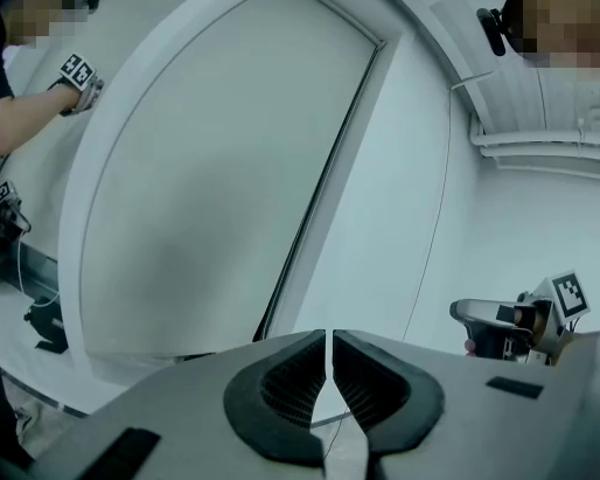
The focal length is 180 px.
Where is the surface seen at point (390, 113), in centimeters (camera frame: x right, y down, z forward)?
(39.9, -59.6, 65.7)

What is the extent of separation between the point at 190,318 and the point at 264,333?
396 mm

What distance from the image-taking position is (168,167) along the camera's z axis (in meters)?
0.491

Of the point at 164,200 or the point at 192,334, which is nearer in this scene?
the point at 164,200

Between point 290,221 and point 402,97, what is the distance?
0.851 m

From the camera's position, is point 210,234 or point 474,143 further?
point 474,143

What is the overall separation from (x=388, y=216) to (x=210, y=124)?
2.603 ft

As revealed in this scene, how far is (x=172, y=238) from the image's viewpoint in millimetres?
534

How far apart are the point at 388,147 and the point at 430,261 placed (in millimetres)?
776

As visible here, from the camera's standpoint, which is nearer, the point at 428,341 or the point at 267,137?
the point at 267,137

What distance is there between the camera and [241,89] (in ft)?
1.746

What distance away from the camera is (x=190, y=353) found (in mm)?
618

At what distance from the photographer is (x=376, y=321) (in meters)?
0.841

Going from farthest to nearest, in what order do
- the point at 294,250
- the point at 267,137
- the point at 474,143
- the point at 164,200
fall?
the point at 474,143
the point at 294,250
the point at 267,137
the point at 164,200

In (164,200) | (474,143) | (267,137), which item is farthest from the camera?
(474,143)

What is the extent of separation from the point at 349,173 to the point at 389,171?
0.230 meters

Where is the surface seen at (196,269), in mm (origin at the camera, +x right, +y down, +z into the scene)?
(-362, 99, 586)

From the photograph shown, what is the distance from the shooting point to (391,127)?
67.1 cm

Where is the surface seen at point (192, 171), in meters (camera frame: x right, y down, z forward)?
(-0.353, -0.221, 0.525)

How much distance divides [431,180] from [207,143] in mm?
1118

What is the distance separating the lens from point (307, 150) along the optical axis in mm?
683

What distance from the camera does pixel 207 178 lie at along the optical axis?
0.549 m

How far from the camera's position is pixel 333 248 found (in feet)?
2.168
